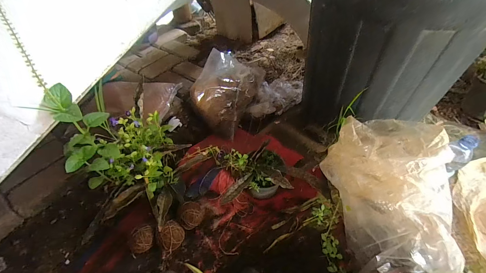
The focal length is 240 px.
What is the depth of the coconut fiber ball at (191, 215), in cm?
66.0
